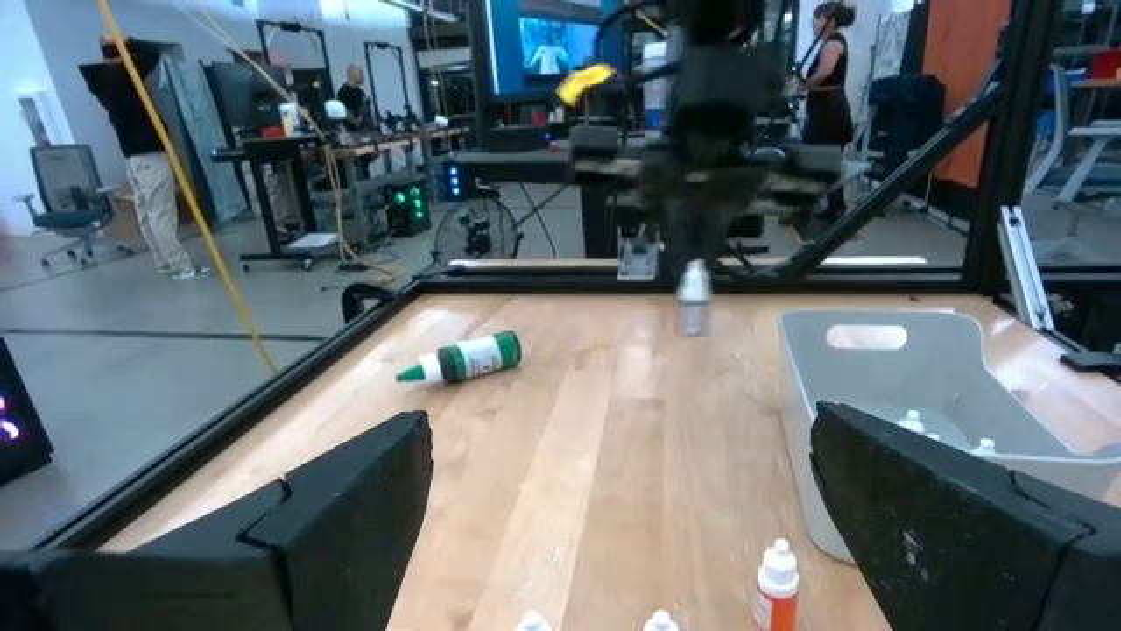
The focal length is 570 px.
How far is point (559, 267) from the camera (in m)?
0.843
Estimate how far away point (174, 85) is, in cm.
482.5
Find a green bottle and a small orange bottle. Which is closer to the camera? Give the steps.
Green bottle: pixel (465, 360), depth ≈ 53.6 cm
Small orange bottle: pixel (776, 589), depth ≈ 25.9 cm
Depths: 25.9 < 53.6
Answer: small orange bottle
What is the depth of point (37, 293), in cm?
410.1
